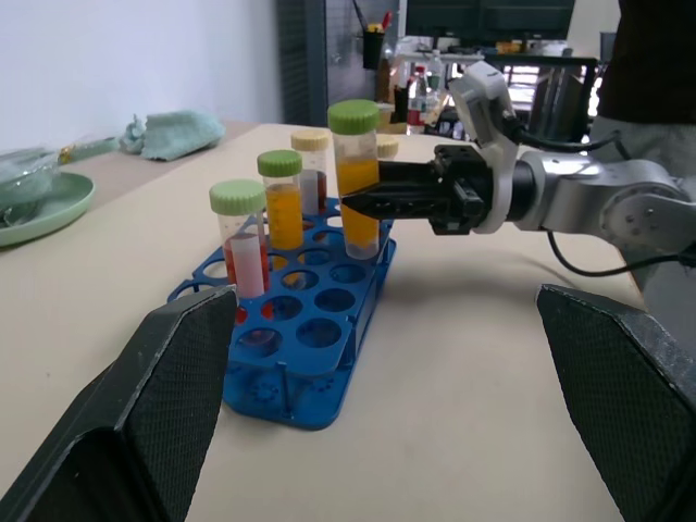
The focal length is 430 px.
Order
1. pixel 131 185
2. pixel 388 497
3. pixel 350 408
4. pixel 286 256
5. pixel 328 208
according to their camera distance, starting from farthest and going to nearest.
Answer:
pixel 131 185 > pixel 328 208 > pixel 286 256 > pixel 350 408 > pixel 388 497

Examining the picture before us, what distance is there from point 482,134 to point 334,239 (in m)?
0.15

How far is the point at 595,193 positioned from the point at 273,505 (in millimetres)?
294

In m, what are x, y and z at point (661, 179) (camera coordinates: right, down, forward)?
(0.226, -0.060, 0.307)

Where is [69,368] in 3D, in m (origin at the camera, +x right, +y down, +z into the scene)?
(-0.192, 0.072, 0.289)

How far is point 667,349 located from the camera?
66mm

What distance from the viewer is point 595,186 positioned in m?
0.31

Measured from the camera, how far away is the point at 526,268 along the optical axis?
1.344ft

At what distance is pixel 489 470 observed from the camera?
9.00 inches

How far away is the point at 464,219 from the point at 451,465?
0.524 ft

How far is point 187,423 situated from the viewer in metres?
0.07

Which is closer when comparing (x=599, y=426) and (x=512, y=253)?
(x=599, y=426)

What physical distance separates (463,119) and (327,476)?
0.24 meters

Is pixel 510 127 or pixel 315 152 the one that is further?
pixel 315 152

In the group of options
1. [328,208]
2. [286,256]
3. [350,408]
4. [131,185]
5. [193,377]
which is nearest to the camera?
[193,377]

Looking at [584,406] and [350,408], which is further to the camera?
[350,408]

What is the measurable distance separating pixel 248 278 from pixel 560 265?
11.81 inches

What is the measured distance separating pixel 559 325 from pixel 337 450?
18.1cm

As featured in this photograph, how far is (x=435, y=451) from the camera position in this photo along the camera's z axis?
0.24 meters

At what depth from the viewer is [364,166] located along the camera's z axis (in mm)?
293

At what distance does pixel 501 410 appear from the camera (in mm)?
264

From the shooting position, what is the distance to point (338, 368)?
0.941 ft

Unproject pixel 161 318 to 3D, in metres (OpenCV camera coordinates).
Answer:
(-0.033, 0.010, 0.074)
